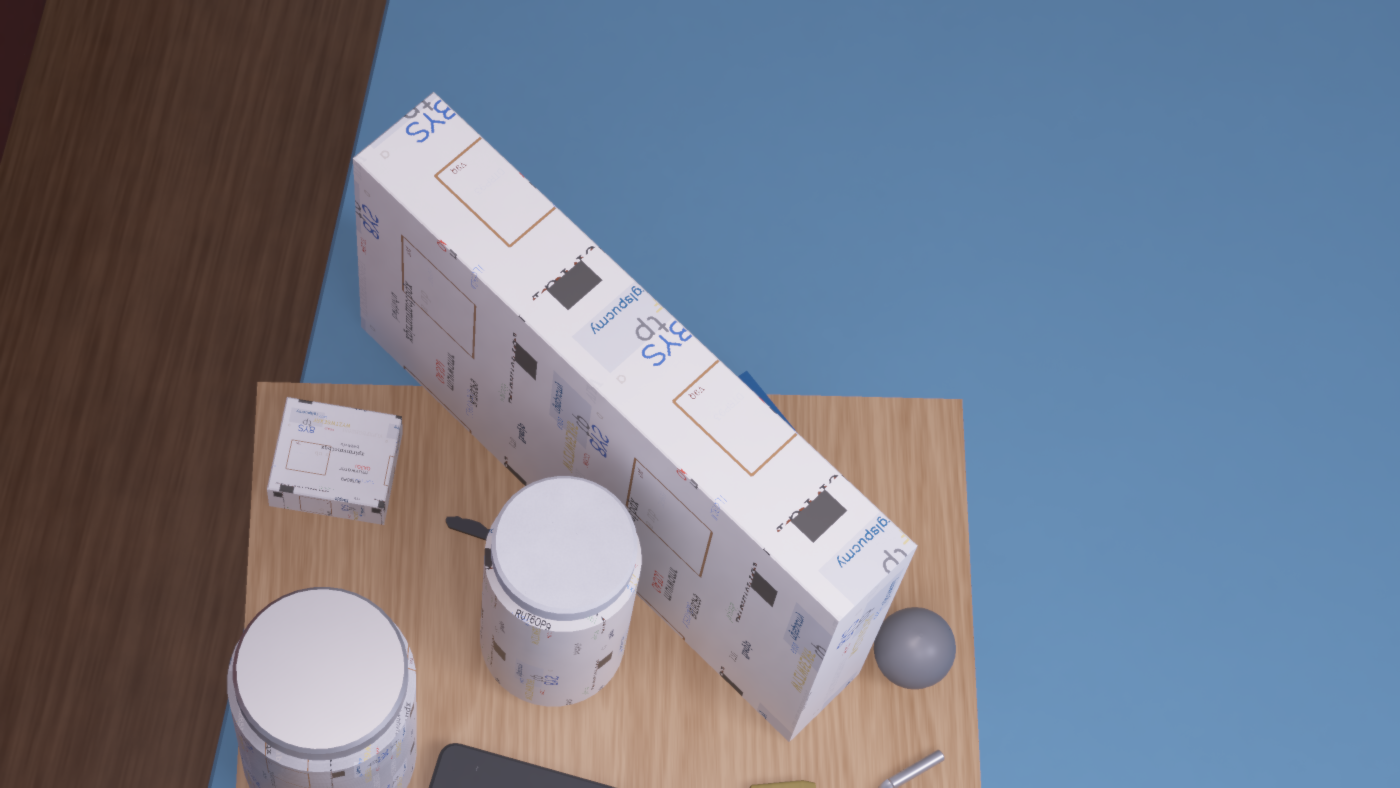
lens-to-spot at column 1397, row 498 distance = 160 cm
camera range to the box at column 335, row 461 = 153 cm
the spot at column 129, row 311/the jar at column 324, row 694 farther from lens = the spot at column 129, row 311
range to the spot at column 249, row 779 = 146 cm
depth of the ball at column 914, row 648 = 150 cm
